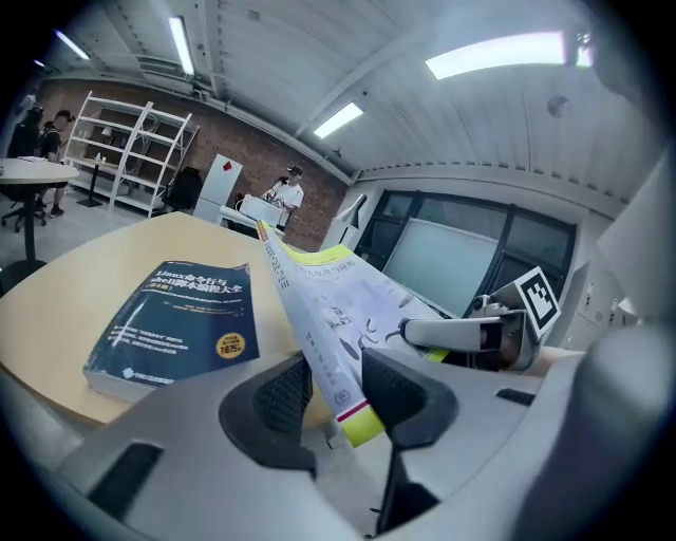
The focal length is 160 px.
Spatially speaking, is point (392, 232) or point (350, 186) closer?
point (392, 232)

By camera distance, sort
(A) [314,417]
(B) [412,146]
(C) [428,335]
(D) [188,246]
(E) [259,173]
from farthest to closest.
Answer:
(E) [259,173] > (B) [412,146] > (D) [188,246] > (A) [314,417] > (C) [428,335]

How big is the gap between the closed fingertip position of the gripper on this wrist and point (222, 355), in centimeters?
13.7

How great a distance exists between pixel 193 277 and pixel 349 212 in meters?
0.687

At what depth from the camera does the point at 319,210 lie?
405.4 cm

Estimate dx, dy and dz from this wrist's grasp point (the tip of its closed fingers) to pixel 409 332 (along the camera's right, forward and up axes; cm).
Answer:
(6.9, 4.6, -1.2)

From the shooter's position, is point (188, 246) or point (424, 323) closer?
point (424, 323)

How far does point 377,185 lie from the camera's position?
10.701ft

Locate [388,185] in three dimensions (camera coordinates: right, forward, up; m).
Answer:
(1.128, 3.197, 1.898)

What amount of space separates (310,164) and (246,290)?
4162mm

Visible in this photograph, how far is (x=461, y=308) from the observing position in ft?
6.038

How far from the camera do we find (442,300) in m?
2.077

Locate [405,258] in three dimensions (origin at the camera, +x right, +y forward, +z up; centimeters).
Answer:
(121.4, 272.5, 23.3)

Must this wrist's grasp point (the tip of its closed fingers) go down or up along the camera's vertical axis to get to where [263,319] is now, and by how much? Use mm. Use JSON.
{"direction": "down", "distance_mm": 46}

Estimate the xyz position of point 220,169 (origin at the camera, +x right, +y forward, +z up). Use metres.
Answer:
(-2.064, 2.178, 1.805)

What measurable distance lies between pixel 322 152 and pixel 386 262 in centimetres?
299.3

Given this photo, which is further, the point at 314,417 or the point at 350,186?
the point at 350,186

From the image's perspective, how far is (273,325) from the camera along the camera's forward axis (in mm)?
305

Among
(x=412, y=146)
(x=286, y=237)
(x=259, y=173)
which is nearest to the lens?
(x=412, y=146)

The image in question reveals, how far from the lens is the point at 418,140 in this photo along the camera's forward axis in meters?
1.795

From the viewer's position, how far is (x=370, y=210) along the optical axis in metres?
3.446

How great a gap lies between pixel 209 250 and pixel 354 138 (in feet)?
10.668

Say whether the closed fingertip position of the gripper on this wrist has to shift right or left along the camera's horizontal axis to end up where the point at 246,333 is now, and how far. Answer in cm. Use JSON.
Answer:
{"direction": "left", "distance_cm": 12.3}

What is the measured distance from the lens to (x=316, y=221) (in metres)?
4.127

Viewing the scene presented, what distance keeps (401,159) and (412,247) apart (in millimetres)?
1653

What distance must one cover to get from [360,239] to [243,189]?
112.86 inches

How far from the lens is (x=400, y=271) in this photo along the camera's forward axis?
2733 mm
